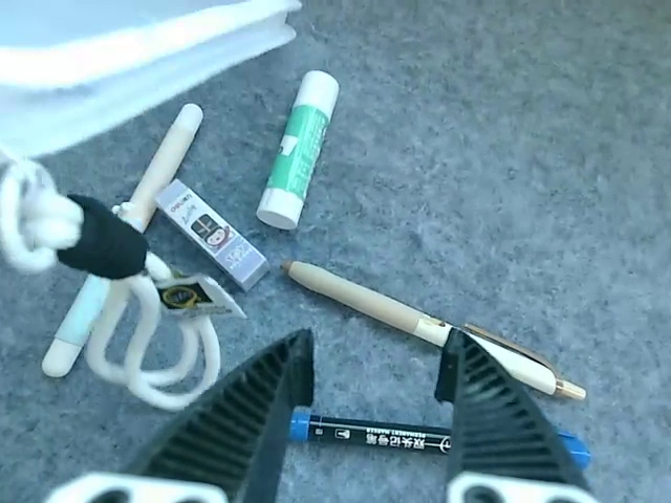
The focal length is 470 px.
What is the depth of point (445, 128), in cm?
25.5
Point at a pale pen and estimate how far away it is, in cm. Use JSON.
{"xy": [157, 173], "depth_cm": 22.9}
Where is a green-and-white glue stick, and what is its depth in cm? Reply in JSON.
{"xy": [299, 147], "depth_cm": 22.6}
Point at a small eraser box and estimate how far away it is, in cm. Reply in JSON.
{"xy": [213, 233], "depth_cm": 21.5}
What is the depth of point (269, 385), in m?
0.105
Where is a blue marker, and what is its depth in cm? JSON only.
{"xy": [377, 437], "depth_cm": 19.3}
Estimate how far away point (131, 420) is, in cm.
20.1
